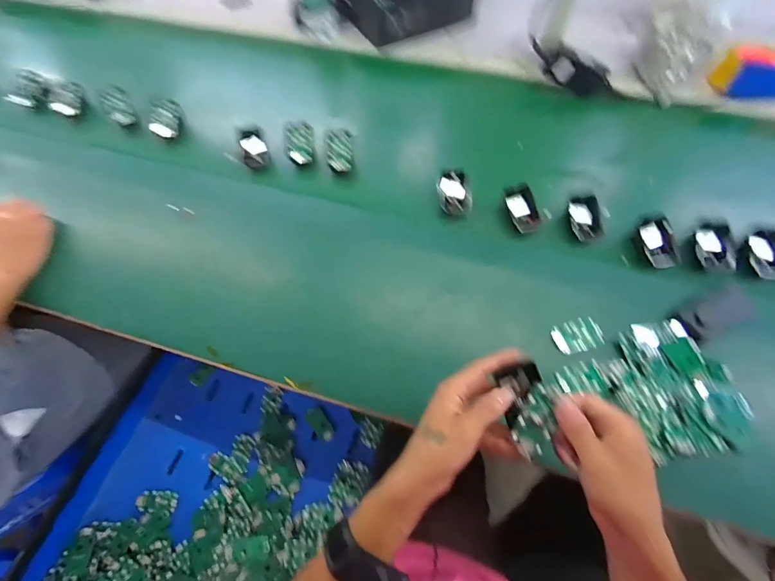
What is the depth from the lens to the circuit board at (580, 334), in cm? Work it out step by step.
Edge pixels: (554, 344), (600, 328)
Actual span across the line of sight: about 6.6 cm
Span in pixels = sqrt((600 - 554)^2 + (344 - 328)^2) = 49 px
Focal length: about 370 px
Depth = focal length * actual span / span in pixels = 370 * 6.6 / 49 = 49.8 cm
